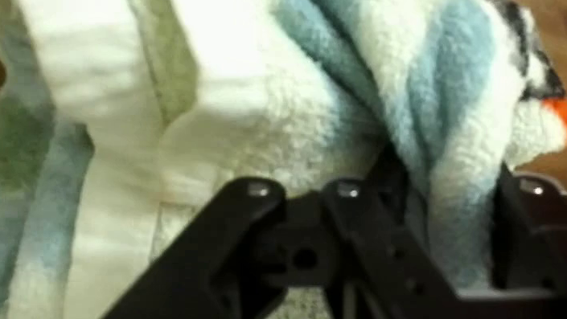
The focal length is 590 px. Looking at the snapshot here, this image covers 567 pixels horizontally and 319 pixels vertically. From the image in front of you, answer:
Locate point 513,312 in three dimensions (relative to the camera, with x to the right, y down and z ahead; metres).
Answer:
(0.037, 0.024, 0.094)

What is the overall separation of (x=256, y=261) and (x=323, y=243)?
14mm

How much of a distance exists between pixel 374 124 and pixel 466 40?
32 mm

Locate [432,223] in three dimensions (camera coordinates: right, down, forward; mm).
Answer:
(35, 15, 138)

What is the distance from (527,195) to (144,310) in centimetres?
8.1

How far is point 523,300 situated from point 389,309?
2.5 cm

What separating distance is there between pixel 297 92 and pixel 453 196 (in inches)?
1.76

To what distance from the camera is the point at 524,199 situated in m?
0.12

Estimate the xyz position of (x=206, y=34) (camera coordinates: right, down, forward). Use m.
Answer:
(-0.018, -0.030, 0.141)

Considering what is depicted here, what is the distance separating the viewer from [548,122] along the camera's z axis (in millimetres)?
151

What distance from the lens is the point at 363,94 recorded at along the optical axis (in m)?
0.15

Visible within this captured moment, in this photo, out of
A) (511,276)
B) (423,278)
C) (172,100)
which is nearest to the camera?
(423,278)

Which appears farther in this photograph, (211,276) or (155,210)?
(155,210)

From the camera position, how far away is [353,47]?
14.8cm

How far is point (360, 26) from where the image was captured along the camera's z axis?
0.466 ft

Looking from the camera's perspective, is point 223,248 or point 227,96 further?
point 227,96

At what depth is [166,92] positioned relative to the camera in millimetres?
149

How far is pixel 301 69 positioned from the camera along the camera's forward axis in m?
0.15

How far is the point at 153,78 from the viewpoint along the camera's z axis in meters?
0.15

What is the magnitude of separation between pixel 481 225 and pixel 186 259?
0.07m

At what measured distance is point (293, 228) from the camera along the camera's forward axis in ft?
0.41

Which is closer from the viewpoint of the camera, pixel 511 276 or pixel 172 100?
pixel 511 276

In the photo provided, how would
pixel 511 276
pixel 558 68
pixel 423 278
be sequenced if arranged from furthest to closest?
pixel 558 68 → pixel 511 276 → pixel 423 278
